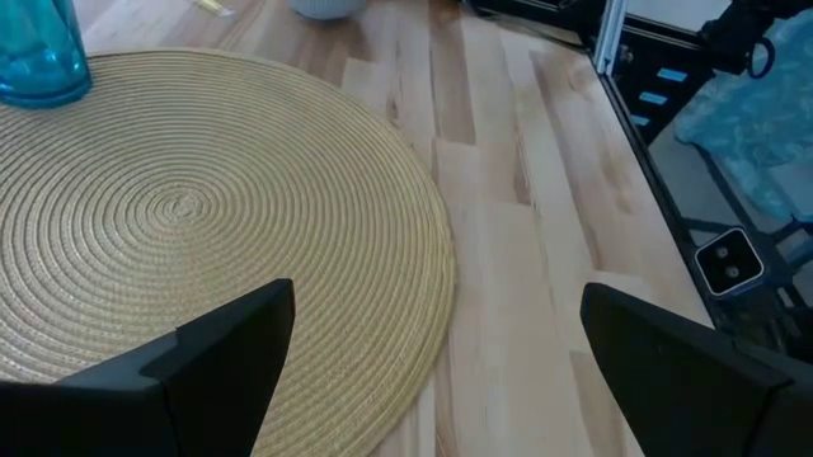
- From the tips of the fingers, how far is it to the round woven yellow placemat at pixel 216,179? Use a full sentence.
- Distance from the claw tips to the round woven yellow placemat at pixel 216,179 is estimated at 245 millimeters.
